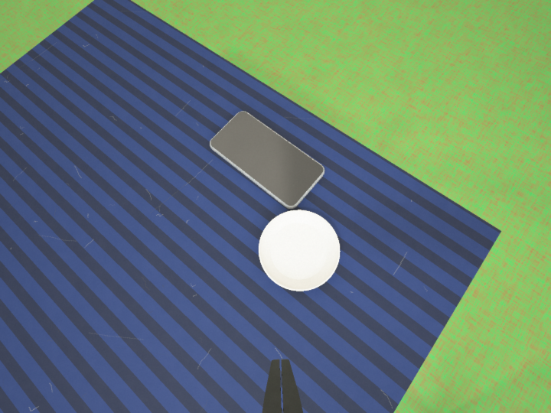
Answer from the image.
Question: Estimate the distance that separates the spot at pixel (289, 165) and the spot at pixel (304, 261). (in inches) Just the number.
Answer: 4.9

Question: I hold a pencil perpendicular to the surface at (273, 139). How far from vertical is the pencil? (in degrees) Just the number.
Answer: 0

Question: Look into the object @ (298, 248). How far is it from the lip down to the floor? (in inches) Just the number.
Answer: 0.4

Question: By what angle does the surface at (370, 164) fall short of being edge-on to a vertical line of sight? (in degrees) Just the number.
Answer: 90

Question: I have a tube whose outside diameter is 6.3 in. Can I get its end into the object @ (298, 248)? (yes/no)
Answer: no

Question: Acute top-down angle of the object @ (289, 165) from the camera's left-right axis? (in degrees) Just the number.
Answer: 40

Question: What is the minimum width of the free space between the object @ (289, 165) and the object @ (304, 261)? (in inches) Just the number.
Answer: 0.4

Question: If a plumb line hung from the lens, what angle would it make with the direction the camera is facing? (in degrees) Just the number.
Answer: 18

